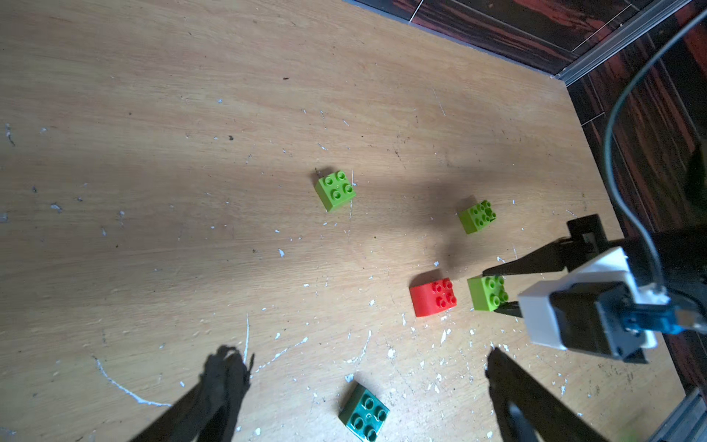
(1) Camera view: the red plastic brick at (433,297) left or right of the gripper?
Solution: Right
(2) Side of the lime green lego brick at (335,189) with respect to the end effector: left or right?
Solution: Left
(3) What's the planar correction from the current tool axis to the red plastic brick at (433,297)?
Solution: Right by 8.1 centimeters and down by 10.9 centimeters
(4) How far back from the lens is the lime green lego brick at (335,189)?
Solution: About 26.8 centimeters
